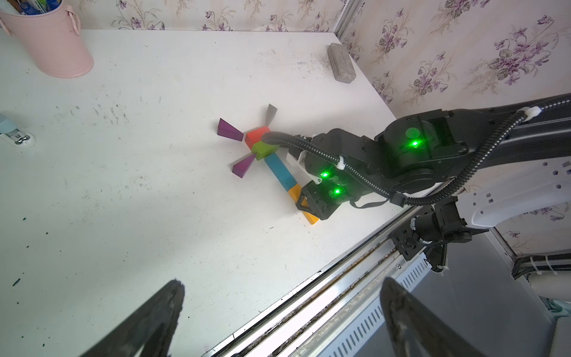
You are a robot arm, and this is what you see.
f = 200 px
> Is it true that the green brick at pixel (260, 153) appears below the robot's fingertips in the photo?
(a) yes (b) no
(b) no
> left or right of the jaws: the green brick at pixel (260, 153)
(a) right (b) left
(b) left
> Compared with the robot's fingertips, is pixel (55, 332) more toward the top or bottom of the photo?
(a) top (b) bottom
(b) bottom
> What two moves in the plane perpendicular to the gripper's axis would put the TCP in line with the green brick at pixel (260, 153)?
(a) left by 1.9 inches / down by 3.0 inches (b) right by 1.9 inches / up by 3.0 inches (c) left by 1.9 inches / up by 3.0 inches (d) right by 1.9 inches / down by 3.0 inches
(a) left by 1.9 inches / down by 3.0 inches
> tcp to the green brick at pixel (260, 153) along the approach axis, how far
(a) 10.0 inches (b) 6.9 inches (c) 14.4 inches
(c) 14.4 inches
